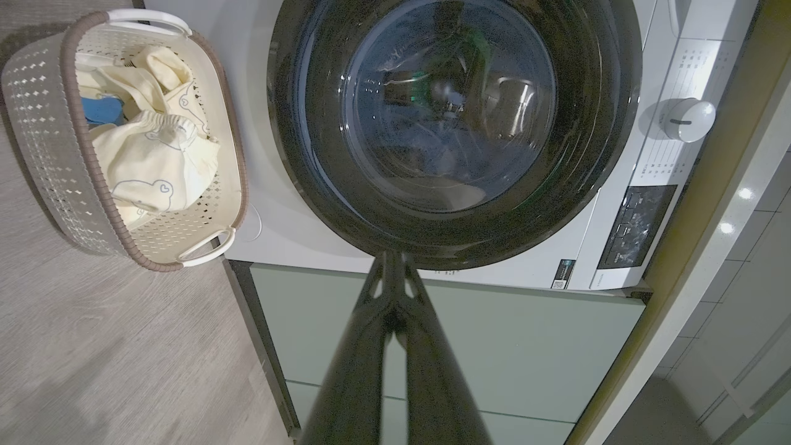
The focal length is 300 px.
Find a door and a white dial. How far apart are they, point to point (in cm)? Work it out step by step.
Door: at (451, 136), depth ≈ 46.1 cm
White dial: at (685, 117), depth ≈ 36.5 cm
Difference in the image plane ≈ 28.3 cm
Depth difference = 46.1 - 36.5 = 9.6 cm
Straight-line distance = sqrt(difference in the image plane^2 + depth difference^2) = sqrt(28.3^2 + 9.6^2) = 29.9 cm
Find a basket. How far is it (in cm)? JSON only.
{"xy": [73, 185], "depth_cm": 30.3}
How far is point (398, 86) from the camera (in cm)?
44.8
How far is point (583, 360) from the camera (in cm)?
58.5
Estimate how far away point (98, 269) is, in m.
0.419
